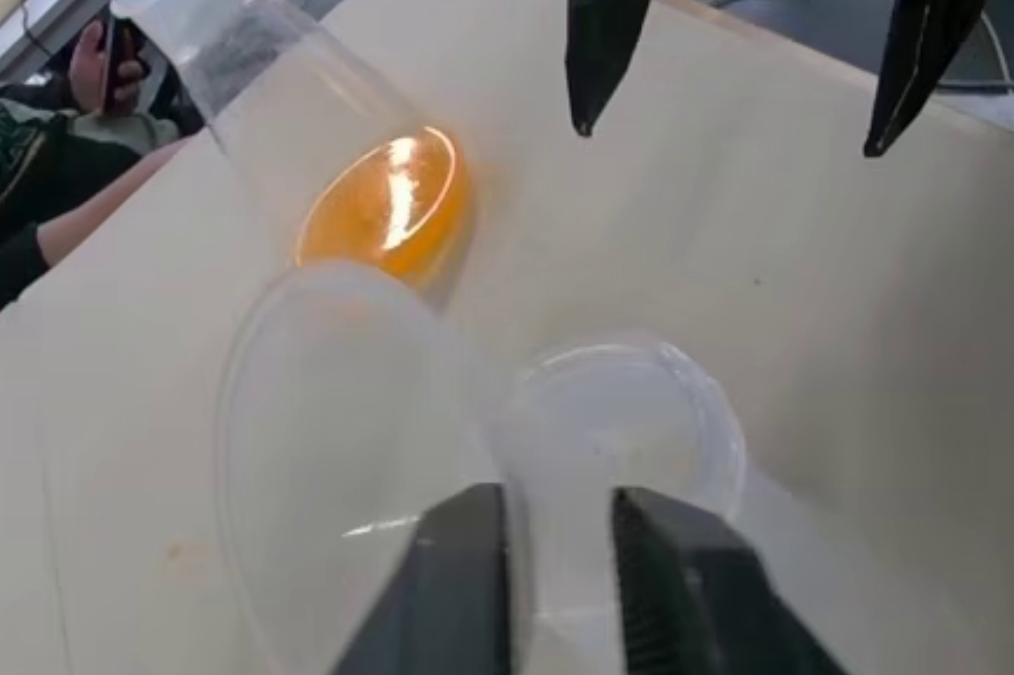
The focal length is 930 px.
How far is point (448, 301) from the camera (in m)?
0.365
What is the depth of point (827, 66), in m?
0.315
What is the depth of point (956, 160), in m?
0.269
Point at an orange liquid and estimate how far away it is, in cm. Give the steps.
Location: (394, 214)
Endpoints: (326, 188), (469, 215)
Size in pixels = √((469 − 326)² + (215 − 188)²) = 146 px
True size ≈ 6.2 cm
Distance = focal length × true size ÷ size in pixels = 930 × 6.2 ÷ 146 = 39.5 cm
